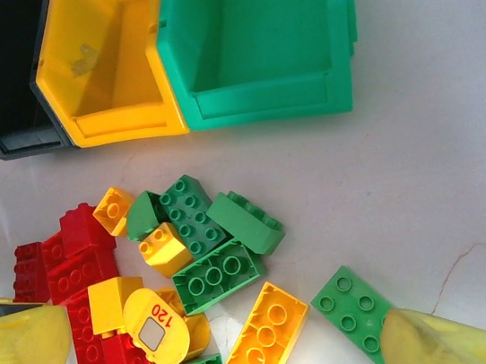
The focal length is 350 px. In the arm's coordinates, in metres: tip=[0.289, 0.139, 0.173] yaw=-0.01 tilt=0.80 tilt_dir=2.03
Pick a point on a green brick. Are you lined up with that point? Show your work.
Green brick: at (347, 301)
Where the gripper would land if it went straight down: (322, 300)
Offset right in the image ≈ 0.014 m
Offset up in the image ≈ -0.001 m
Image right, in the arm's axes = (cos(yaw), sin(yaw)) = (cos(-0.01), sin(-0.01)) = (1.000, -0.010)
Image up, in the arm's axes = (-sin(yaw), cos(yaw)) = (0.010, 1.000)
Move = offset right × image right + offset up × image up = 0.014 × (1.000, -0.010) + (-0.001) × (0.010, 1.000) = (0.014, -0.001) m
Goal = tip + move = (0.289, 0.139) + (0.014, -0.001) = (0.303, 0.138) m
Distance to move = √(0.014² + (-0.001)²) = 0.014 m
Lined up (within 0.02 m)? 0.014 < 0.02, so yes
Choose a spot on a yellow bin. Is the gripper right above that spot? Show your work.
Yellow bin: at (96, 80)
Where the gripper would land if it went straight down: (322, 300)
Offset right in the image ≈ -0.199 m
Offset up in the image ≈ 0.198 m
Image right, in the arm's axes = (cos(yaw), sin(yaw)) = (cos(-0.01), sin(-0.01)) = (1.000, -0.010)
Image up, in the arm's axes = (-sin(yaw), cos(yaw)) = (0.010, 1.000)
Move = offset right × image right + offset up × image up = -0.199 × (1.000, -0.010) + 0.198 × (0.010, 1.000) = (-0.197, 0.200) m
Goal = tip + move = (0.289, 0.139) + (-0.197, 0.200) = (0.092, 0.339) m
Distance to move = √((-0.197)² + 0.200²) = 0.281 m
Lined up (within 0.02 m)? 0.281 ≥ 0.02, so no
